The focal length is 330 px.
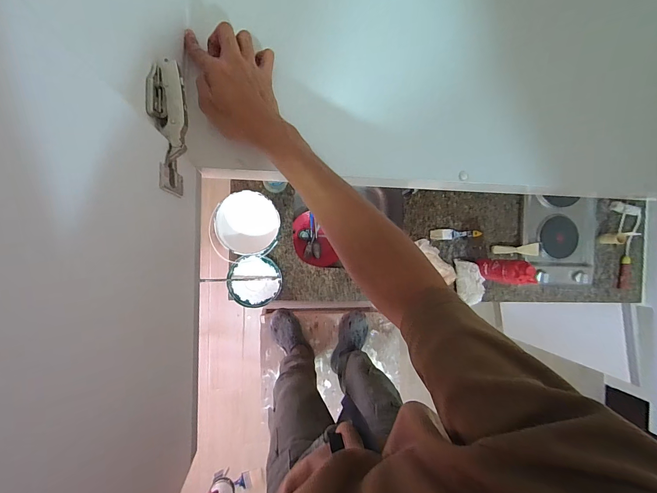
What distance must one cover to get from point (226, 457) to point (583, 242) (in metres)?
2.109

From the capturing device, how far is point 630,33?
57.8cm

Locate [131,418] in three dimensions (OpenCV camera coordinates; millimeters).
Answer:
(-181, 157, 291)

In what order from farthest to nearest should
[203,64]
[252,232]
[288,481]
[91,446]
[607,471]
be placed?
[252,232]
[288,481]
[203,64]
[91,446]
[607,471]

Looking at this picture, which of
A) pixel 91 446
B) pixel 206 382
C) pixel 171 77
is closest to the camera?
pixel 91 446

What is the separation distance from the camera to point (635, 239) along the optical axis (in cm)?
116.6

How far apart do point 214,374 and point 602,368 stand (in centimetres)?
195.4

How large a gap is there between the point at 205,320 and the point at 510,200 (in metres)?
1.645

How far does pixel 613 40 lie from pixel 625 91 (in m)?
0.104

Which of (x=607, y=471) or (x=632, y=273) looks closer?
(x=607, y=471)

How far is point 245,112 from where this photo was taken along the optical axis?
0.365 metres

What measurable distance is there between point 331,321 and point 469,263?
0.614 m

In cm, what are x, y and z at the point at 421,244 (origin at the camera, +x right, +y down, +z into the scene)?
(32.1, -0.4, 116.1)

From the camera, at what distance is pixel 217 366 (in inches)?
75.80

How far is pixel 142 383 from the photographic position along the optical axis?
1.005 ft

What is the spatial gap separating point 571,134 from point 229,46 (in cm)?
70.2

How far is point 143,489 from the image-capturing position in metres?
0.282

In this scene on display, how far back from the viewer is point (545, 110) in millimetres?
760

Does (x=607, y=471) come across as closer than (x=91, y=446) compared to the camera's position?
Yes

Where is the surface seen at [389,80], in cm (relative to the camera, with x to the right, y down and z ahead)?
(10.4, -28.7, 58.0)

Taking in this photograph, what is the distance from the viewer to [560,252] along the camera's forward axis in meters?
1.212

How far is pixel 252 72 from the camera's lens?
0.381 metres

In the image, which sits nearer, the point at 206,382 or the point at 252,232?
the point at 252,232
